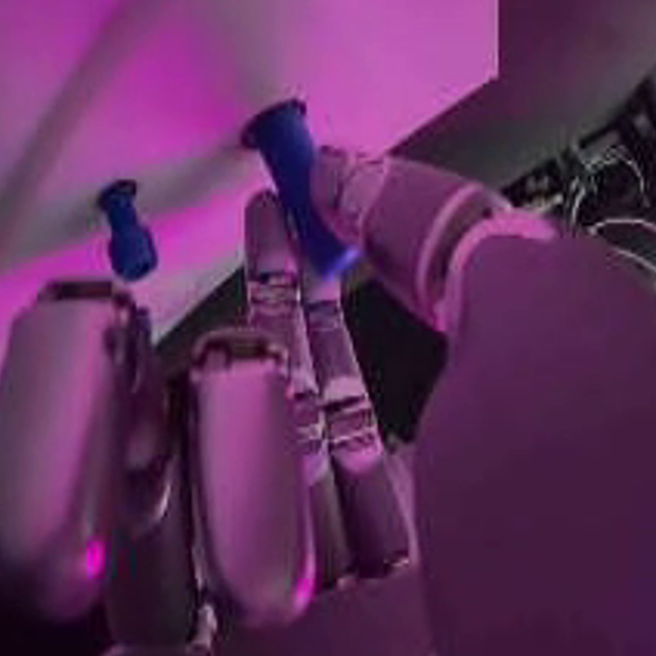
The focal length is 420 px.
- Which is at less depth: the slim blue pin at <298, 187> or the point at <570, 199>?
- The slim blue pin at <298, 187>
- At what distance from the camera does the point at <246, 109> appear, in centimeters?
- 11.8cm
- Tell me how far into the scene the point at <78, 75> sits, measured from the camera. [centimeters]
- 7.6cm
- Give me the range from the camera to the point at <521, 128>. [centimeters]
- 31.5cm
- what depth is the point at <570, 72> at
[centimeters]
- 24.0cm
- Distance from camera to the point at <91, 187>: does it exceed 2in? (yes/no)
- Yes
